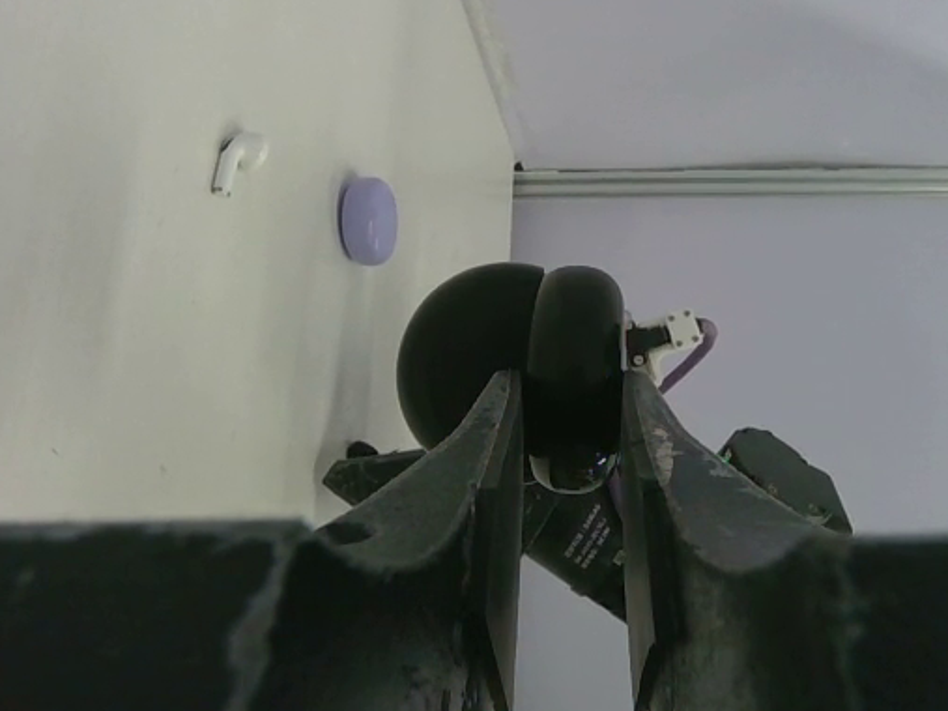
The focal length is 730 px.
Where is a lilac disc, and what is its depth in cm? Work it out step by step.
Location: (367, 204)
Endpoints: (369, 178), (369, 264)
Span in pixels = 264 - 178 = 86 px
Real span ≈ 4.7 cm
Depth = focal length · real span / span in pixels = 730 · 4.7 / 86 = 39.9 cm
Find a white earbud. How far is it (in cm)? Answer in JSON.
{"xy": [245, 150], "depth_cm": 28.1}
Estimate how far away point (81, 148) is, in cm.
20.4
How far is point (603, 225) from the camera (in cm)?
102.3
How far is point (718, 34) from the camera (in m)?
0.728
